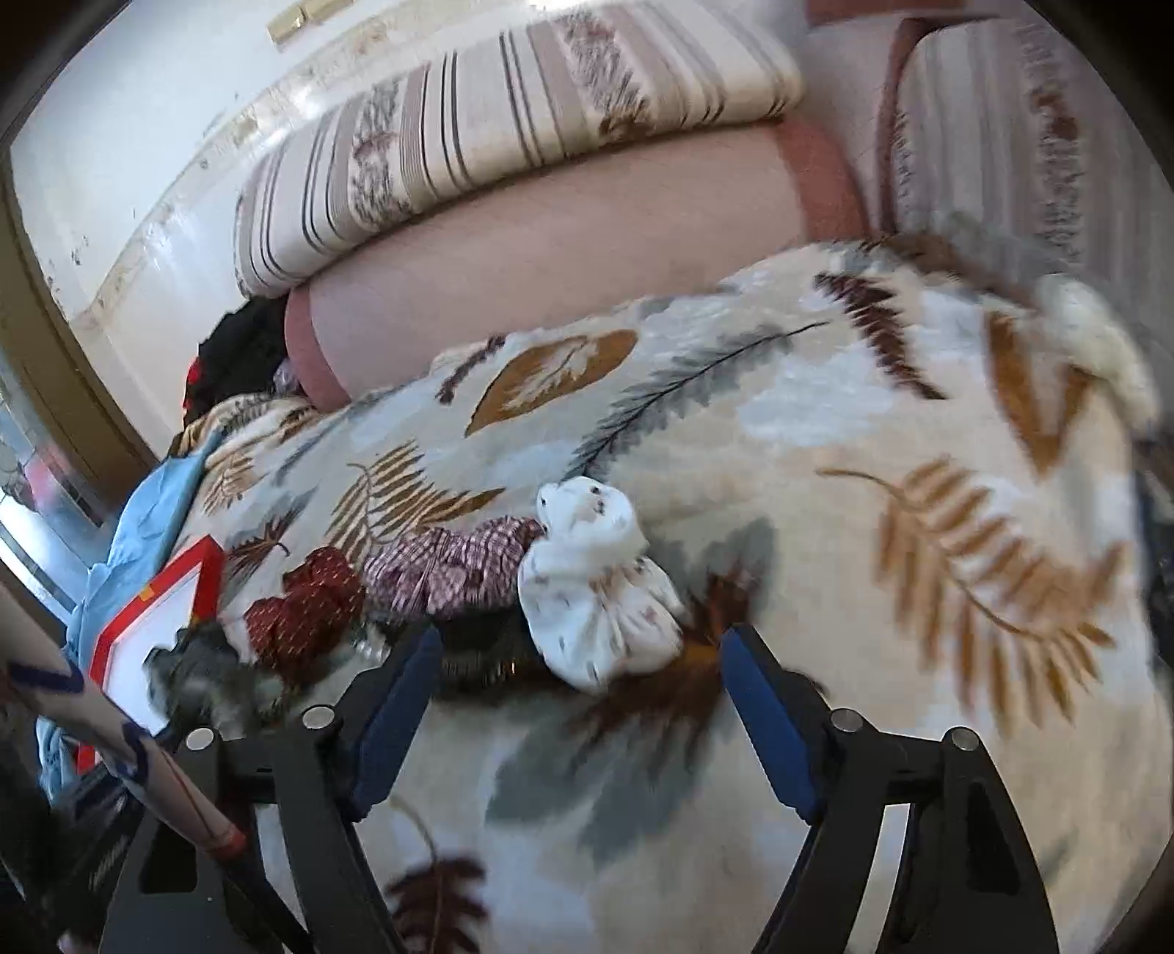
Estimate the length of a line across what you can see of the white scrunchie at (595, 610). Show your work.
Physical span ~ 8.7 cm
Opposite edges: (539, 490), (634, 673)
Span in pixels = sqrt((634 - 539)**2 + (673 - 490)**2) = 206 px
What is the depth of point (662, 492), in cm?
24.4
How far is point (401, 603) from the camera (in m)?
0.201
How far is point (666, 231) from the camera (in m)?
0.419
